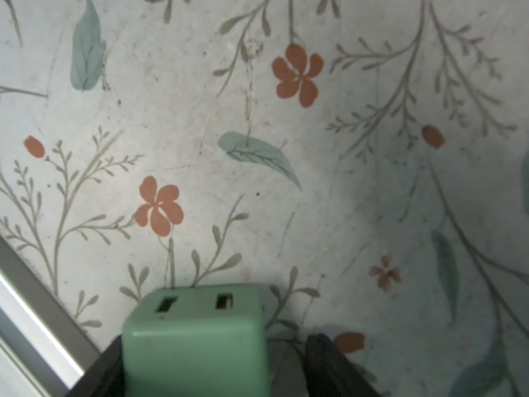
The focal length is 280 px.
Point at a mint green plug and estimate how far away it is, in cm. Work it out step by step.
Location: (193, 337)
Edges: (124, 370), (268, 362)
Size in the image = √((268 − 124)² + (370 − 362)²) = 144 px
Real size ≈ 3.8 cm
Depth = focal length × real size ÷ size in the image = 280 × 3.8 ÷ 144 = 7.4 cm
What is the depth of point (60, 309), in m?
0.10
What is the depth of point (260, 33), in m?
0.09
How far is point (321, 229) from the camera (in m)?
0.10
